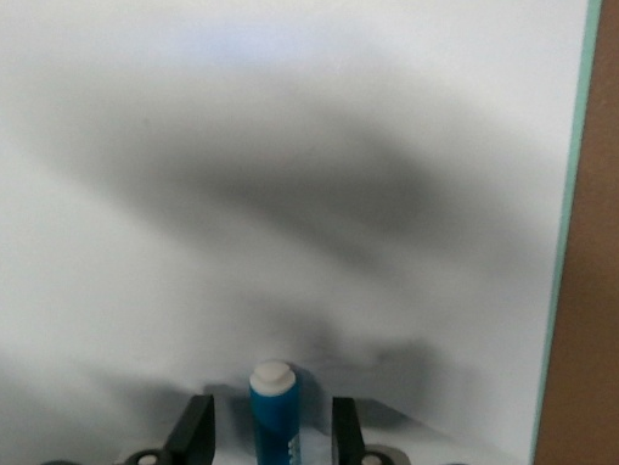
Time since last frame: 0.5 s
### Looking at this photo, what's the depth of point (24, 147)? Measure in mm.
148

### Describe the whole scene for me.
A blue cylinder with a white end, which looks like a marker or glue stick, sits between two black gripper fingers at the bottom of the view. Behind it is a mostly bare white surface with soft grey shadows across it. On the right, the surface ends in a pale green edge, with a brown area beyond.

### Who is nearer to the camera, point (451, 121) or point (128, 415)?
point (451, 121)

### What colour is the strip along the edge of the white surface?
Pale green

### How far does point (443, 326) lie from the point of view of this shot? Measure in mm.
154

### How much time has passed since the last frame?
0.5 s

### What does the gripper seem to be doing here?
It seems to be picking up or putting down a small cylindrical object on a white surface.

### what depth is the blue marker seen at (276, 448) at
Measure in mm.
151

